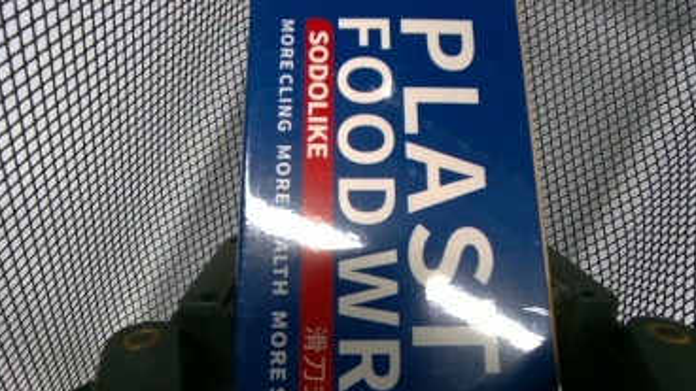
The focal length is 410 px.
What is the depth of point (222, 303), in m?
0.074
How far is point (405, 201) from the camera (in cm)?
7.3
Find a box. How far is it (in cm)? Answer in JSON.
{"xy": [396, 361], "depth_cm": 6.8}
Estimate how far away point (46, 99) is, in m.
0.187
